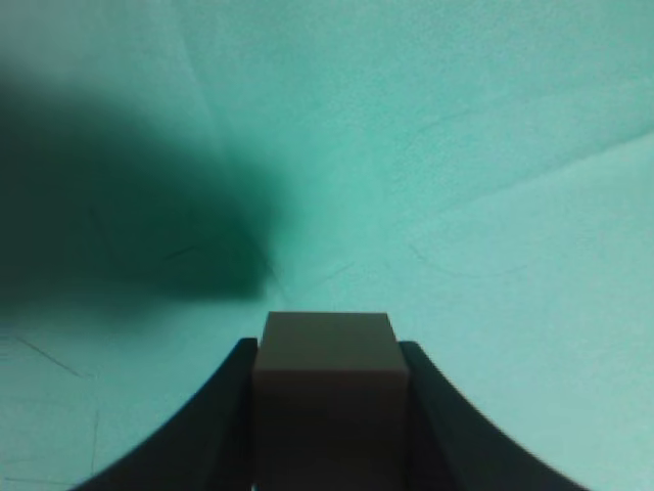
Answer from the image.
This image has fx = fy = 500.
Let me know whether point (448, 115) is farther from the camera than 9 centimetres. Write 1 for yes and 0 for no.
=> 1
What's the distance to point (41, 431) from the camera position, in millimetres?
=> Roughly 175 millimetres.
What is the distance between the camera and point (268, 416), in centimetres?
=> Point (268, 416) sits about 9.7 centimetres away.
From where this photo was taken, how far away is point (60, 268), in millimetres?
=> Approximately 170 millimetres.
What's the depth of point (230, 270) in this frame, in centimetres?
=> 17.5 centimetres, roughly.
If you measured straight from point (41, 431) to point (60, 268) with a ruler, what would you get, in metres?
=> Close to 0.058 metres.
